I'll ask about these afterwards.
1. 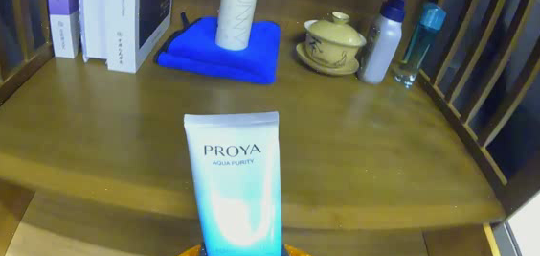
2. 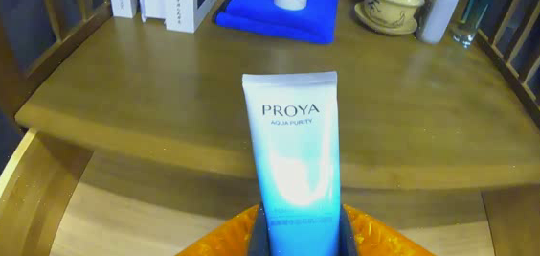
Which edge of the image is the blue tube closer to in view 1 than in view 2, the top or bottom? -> bottom
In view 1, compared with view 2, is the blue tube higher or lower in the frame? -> lower
